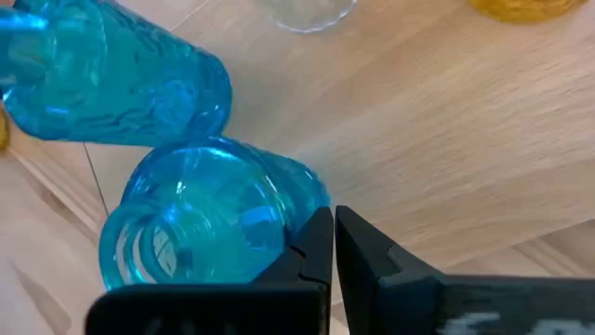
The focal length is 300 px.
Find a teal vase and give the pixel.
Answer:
[284, 200]

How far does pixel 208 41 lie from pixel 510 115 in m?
0.172

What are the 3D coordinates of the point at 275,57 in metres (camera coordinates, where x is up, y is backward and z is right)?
(0.064, -0.174, -0.016)

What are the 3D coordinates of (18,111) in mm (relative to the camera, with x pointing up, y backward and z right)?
(20, -108, -103)

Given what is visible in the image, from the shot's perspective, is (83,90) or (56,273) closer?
(83,90)

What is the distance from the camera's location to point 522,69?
133 millimetres

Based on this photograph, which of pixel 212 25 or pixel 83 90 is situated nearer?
pixel 83 90

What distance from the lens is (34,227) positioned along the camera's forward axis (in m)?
0.321

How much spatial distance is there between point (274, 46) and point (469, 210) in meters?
0.135

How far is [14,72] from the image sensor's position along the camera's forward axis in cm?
9.9

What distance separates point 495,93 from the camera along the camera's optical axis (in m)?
0.137

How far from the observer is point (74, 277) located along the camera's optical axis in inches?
11.81

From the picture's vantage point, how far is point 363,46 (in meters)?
0.157

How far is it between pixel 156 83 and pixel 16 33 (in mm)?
44

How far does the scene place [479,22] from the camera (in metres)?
0.138

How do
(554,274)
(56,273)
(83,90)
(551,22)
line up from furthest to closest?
1. (56,273)
2. (554,274)
3. (551,22)
4. (83,90)

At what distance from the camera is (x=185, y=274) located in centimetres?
10.8
